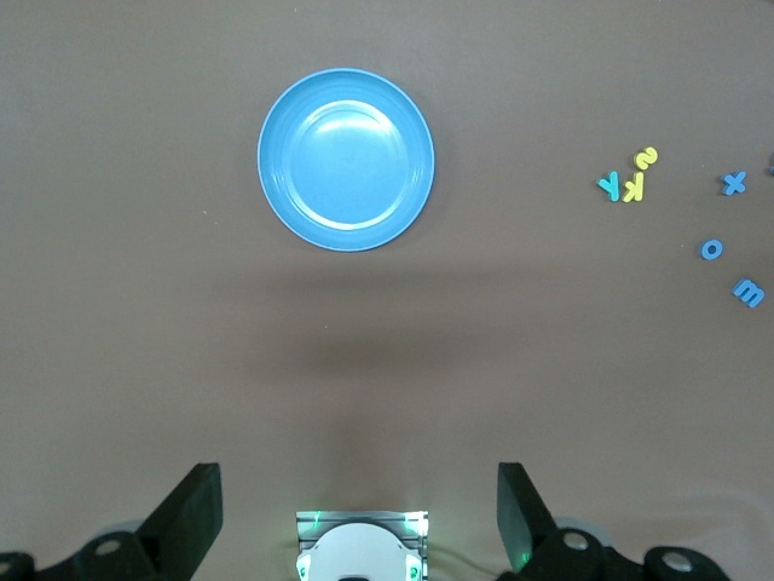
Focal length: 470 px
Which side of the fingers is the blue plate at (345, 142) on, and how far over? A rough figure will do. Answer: left 42 mm
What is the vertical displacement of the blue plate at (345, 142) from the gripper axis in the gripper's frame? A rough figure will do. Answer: up 203 mm
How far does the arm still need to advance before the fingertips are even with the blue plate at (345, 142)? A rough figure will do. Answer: 387 mm
